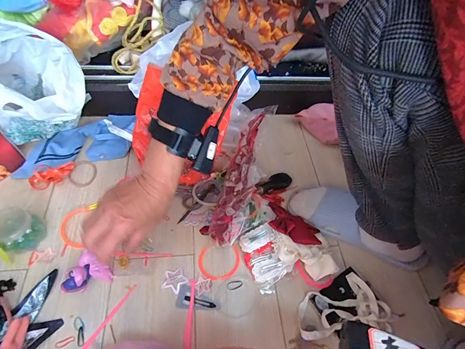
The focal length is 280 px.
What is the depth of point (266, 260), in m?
0.462
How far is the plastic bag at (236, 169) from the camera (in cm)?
51.3
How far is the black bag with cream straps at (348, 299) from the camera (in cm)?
43.2
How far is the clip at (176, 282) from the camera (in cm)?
45.2
